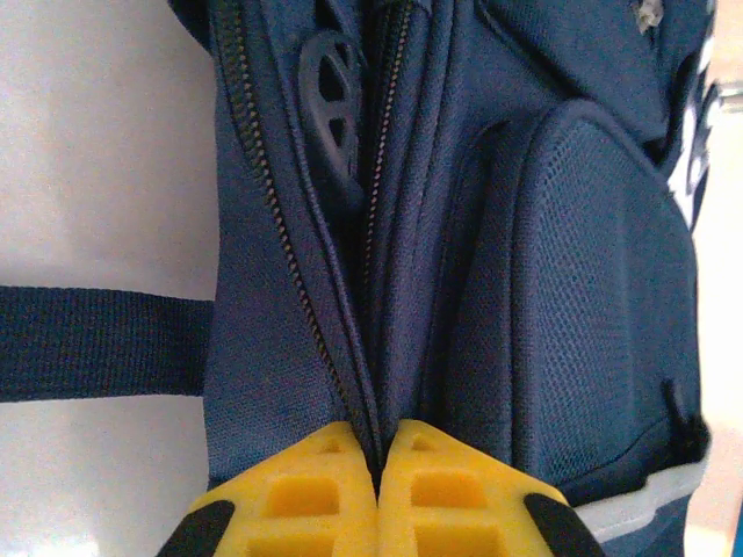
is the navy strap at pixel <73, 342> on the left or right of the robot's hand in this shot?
left
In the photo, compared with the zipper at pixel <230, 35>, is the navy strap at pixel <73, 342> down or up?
down
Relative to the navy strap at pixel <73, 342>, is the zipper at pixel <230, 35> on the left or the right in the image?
right
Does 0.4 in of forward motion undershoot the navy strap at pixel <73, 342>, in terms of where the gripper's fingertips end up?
yes
